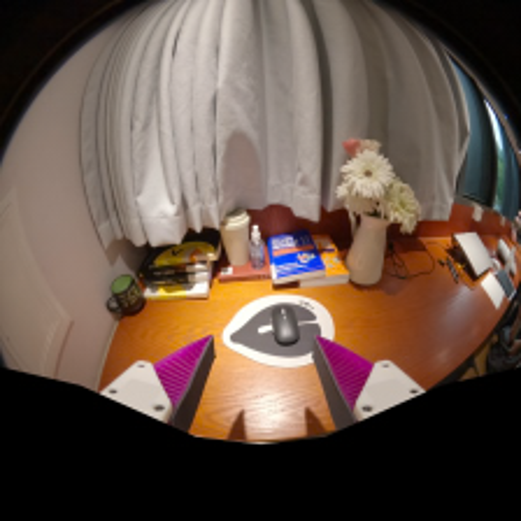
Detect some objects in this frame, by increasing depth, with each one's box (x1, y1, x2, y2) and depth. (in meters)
- white flower: [358, 140, 381, 154]; 0.352 m
- white flower: [340, 149, 395, 200]; 0.352 m
- white flower: [381, 179, 421, 233]; 0.369 m
- white flower: [344, 193, 377, 214]; 0.406 m
- white and gray mouse pad: [223, 295, 335, 367]; 0.458 m
- black computer mouse: [272, 305, 300, 344]; 0.459 m
- green mug: [107, 274, 144, 316]; 0.471 m
- white vase: [347, 214, 388, 286]; 0.507 m
- yellow book: [144, 281, 209, 300]; 0.554 m
- yellow book: [300, 235, 349, 286]; 0.555 m
- clear spray bottle: [249, 226, 265, 270]; 0.562 m
- blue book: [267, 230, 326, 284]; 0.593 m
- yellow book: [147, 228, 221, 267]; 0.604 m
- orange book: [216, 247, 272, 284]; 0.607 m

